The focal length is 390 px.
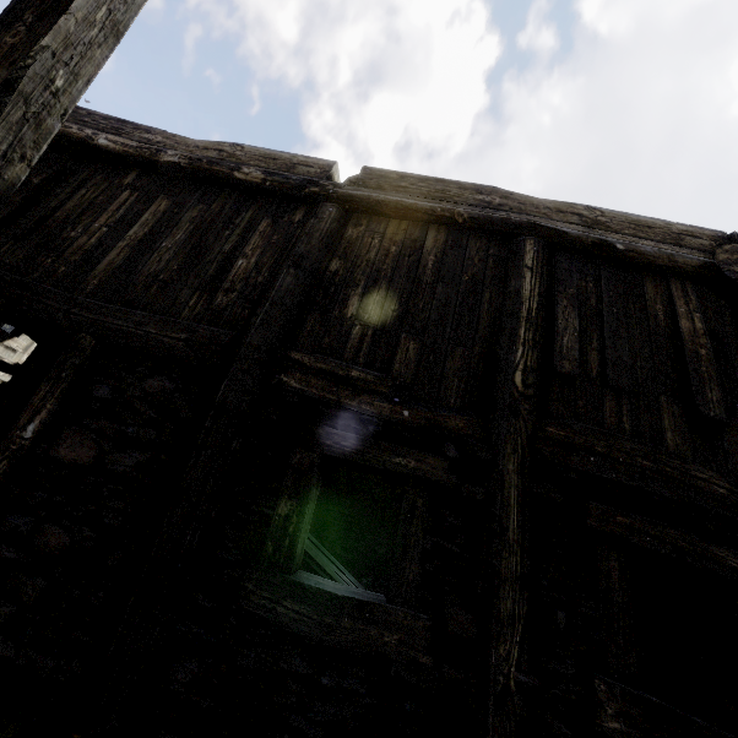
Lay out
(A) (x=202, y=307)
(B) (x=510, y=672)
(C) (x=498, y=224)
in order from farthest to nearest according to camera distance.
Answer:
(C) (x=498, y=224) → (A) (x=202, y=307) → (B) (x=510, y=672)

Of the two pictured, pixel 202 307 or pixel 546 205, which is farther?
pixel 546 205

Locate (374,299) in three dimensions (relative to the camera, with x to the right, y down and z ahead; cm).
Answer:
(5, -73, 408)

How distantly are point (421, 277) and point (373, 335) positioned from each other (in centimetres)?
89

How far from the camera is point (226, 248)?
14.5 feet

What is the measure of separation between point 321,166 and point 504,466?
430cm

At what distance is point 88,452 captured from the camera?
3.26 meters

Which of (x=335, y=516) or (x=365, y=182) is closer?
(x=365, y=182)

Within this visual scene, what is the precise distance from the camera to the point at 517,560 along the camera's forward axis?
9.56 ft

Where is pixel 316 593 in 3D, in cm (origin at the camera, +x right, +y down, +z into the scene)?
(-38, 159, 282)

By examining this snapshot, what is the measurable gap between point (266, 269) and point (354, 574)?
9.19 meters

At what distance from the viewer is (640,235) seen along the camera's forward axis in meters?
4.49

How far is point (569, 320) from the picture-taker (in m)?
3.92

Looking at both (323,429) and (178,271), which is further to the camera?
(178,271)

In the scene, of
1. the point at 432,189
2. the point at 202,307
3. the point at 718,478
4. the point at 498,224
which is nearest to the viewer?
the point at 718,478

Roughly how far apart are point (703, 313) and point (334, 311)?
3.75 meters

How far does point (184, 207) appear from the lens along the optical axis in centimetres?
475

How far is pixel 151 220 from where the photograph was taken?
464 centimetres

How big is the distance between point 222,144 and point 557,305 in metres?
4.79

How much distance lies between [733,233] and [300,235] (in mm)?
4846

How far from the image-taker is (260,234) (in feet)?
14.8

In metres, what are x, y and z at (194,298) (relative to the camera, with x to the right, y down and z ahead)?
(-1.85, -0.75, 4.09)

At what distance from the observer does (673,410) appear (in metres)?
3.56
